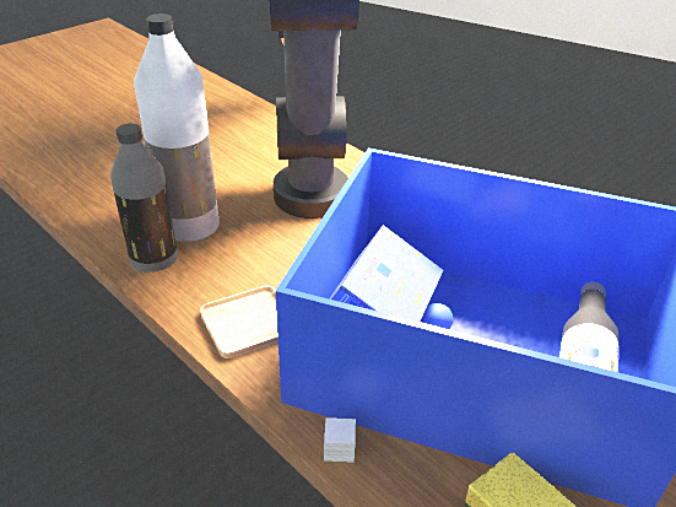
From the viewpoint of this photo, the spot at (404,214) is 0.92 m away.
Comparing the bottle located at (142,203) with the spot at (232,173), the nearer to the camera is the bottle located at (142,203).
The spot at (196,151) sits 0.92 m from the camera.
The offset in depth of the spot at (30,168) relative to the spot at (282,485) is -0.33 m.
